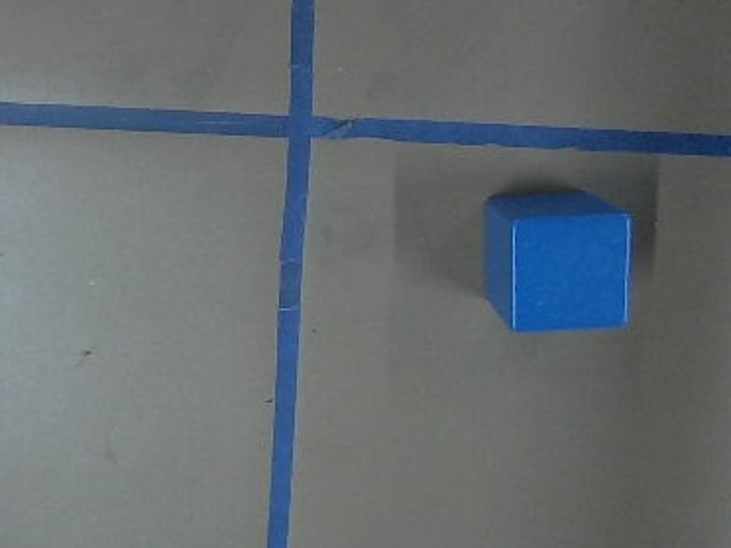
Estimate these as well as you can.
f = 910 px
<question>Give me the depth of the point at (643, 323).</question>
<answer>Looks like 43.9 cm.</answer>
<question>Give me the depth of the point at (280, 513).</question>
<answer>Looks like 44.7 cm.</answer>
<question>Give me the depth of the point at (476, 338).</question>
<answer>Looks like 43.3 cm.</answer>
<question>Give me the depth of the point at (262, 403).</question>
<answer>Looks like 43.2 cm.</answer>
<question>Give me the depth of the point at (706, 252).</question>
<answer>Looks like 43.3 cm.</answer>
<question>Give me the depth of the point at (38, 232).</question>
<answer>Looks like 40.2 cm.</answer>
